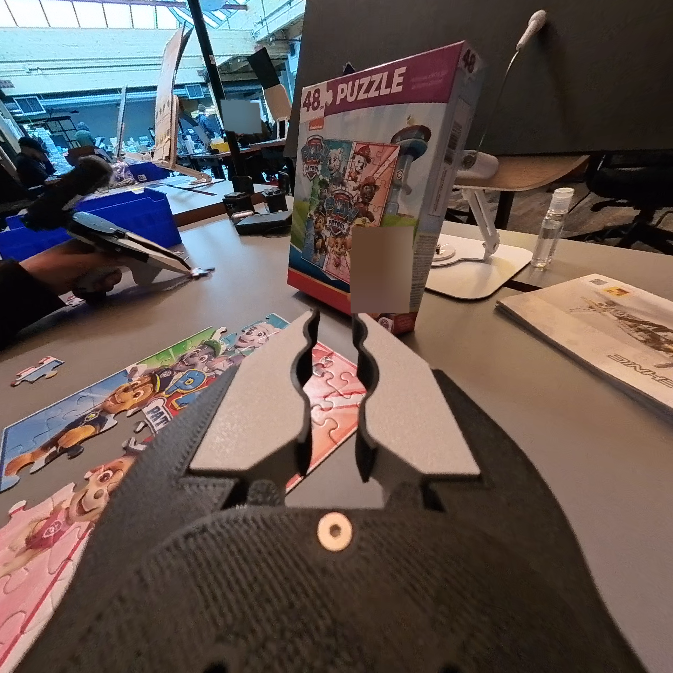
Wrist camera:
### Which has the larger depth value, the part-built puzzle at (109, 393) or the spot at (210, 119)?
The spot at (210, 119).

### If you measured from the camera, would the spot at (221, 324) or the spot at (195, 156) be closer?
The spot at (221, 324).

### Of the spot at (106, 638) and the spot at (226, 310), which has the smaller depth?
The spot at (106, 638).

### Based on this photo, what's the distance between the spot at (195, 156) and the spot at (575, 495)?
Around 524.9 cm.

